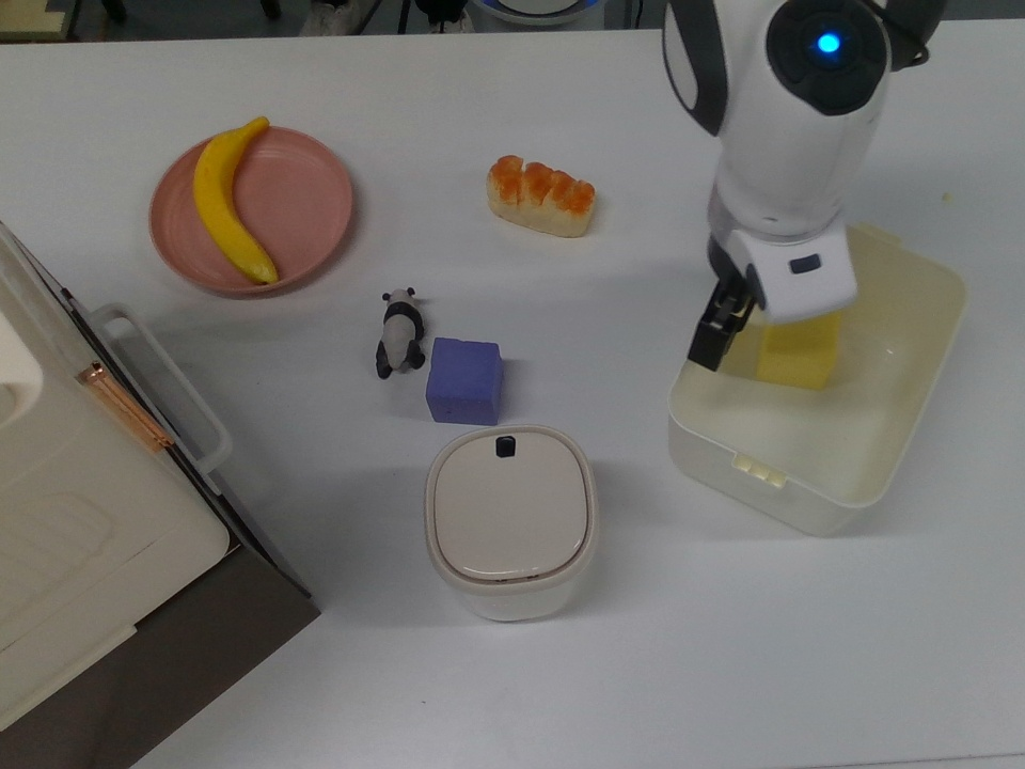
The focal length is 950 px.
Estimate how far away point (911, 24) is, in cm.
59.7
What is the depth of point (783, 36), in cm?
51.7
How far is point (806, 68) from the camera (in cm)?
51.4
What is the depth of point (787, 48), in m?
0.515
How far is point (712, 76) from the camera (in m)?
0.573
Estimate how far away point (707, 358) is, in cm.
76.7
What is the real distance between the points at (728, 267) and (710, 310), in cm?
7.4
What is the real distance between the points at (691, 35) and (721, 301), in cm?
22.1
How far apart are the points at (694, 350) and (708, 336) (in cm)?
3.0
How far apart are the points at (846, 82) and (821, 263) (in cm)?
14.6
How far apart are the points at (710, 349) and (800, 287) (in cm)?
13.2
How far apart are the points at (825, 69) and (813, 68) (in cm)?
0.7
